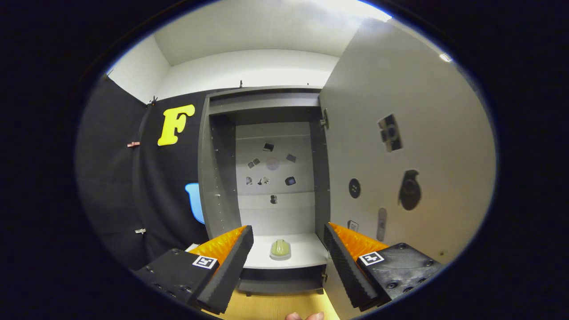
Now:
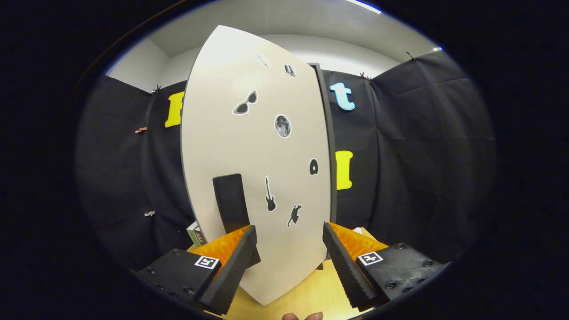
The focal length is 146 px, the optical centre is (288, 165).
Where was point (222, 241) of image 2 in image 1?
on the gripper
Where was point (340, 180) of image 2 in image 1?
hidden
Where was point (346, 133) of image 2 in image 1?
hidden
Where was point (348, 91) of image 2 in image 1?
hidden
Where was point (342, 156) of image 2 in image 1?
hidden
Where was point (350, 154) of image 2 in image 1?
hidden
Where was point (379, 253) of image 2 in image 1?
on the gripper
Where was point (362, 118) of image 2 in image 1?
hidden
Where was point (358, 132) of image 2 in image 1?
hidden
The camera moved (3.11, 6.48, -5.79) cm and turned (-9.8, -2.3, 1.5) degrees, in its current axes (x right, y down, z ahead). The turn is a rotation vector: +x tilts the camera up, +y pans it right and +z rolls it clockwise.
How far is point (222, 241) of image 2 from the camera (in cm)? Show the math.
Same point in image 1: it moves with the camera, so can't triangulate
Estimated depth ≈ 10.2 cm
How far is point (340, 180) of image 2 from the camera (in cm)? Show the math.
Same point in image 1: hidden, so can't triangulate
Estimated depth ≈ 105.0 cm
